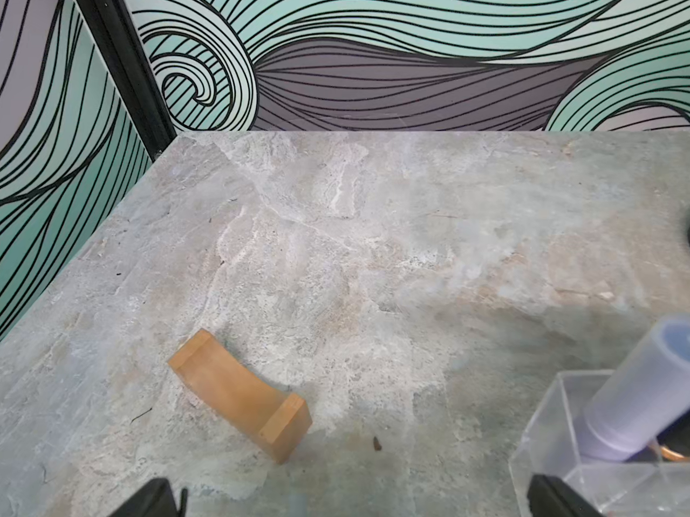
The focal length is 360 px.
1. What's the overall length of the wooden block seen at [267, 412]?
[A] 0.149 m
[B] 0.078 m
[B] 0.078 m
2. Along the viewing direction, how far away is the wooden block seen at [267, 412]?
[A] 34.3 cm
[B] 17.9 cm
[B] 17.9 cm
